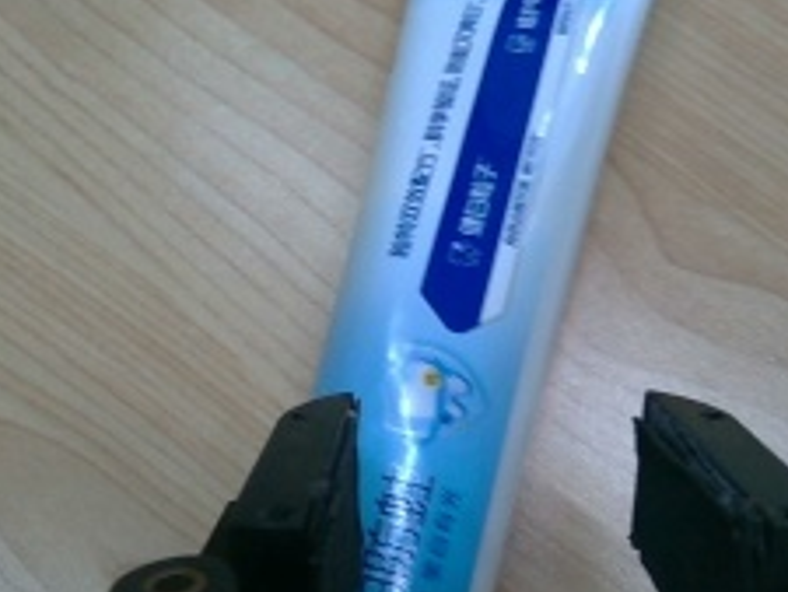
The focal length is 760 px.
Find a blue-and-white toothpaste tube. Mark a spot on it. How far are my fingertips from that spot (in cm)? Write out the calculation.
Where the fingertips would meet: at (493, 453), depth ~ 11.2 cm
Blue-and-white toothpaste tube: at (513, 57), depth ~ 14.1 cm
Ahead = object depth - fingertip depth = 14.1 - 11.2 = 2.9 cm
Right of the fingertips ~ 0.6 cm
Down from the fingertips ~ -7.2 cm
Straight-line distance = sqrt(ahead**2 + right**2 + down**2) = sqrt(2.9**2 + 0.6**2 + (-7.2)**2) = 7.8 cm
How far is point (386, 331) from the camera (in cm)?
13.6
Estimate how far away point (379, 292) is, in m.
0.138
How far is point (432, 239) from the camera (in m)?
0.136
